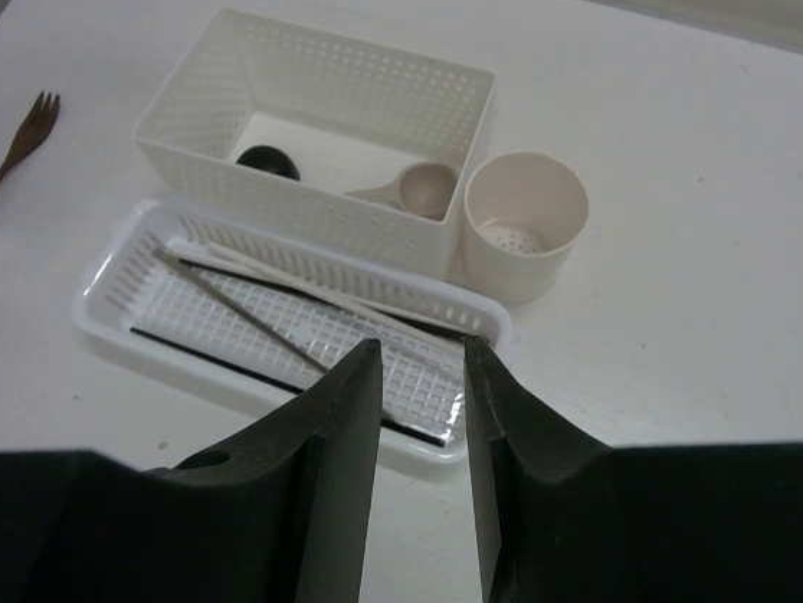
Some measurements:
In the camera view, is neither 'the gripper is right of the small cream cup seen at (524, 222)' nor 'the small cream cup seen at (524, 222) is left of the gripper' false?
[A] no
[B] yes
A
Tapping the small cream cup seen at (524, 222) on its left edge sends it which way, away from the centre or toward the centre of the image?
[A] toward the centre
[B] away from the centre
B
